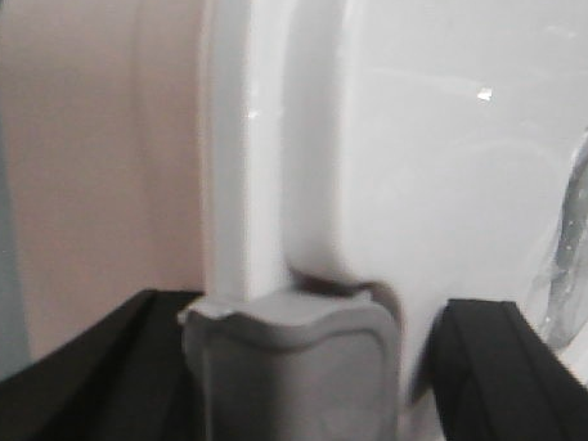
Question: Pixel <139, 121> vs pixel <571, 430>, which is nearer the lens?
Answer: pixel <571, 430>

Question: How far off is the grey latch @ <294, 397> from whoever took this picture (cm)? Roughly is fine. Leave out the unit.
Answer: 9

Question: What's farther from the viewpoint: pixel <303, 273> or pixel <119, 292>?
Answer: pixel <119, 292>

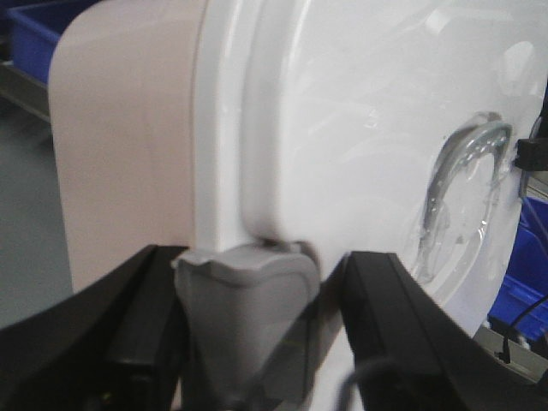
Question: The grey latch @ <248, 300> vs pixel <392, 87>, which is nearer the lens?
Answer: grey latch @ <248, 300>

Question: How far off is the white bin @ <342, 128> from whoever took this picture (cm)? Roughly is fine. Leave out the unit.
Answer: 11

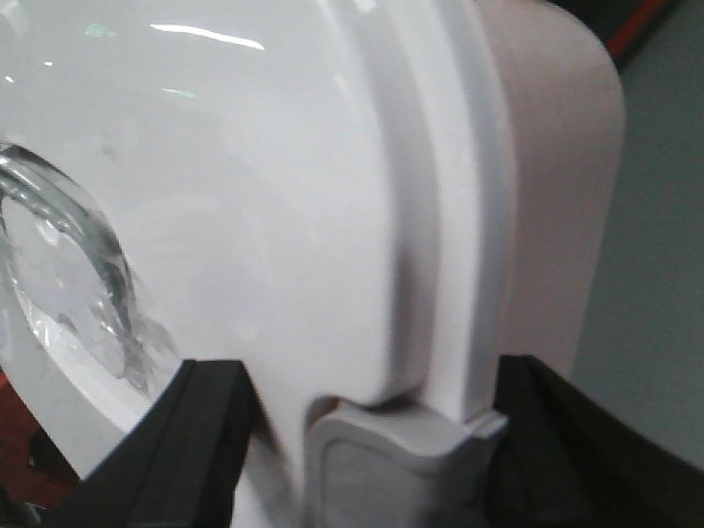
Question: How far off is pixel <187, 207> from whoever took this picture (cm)? Roughly is fine. Leave out the unit.
Answer: 11

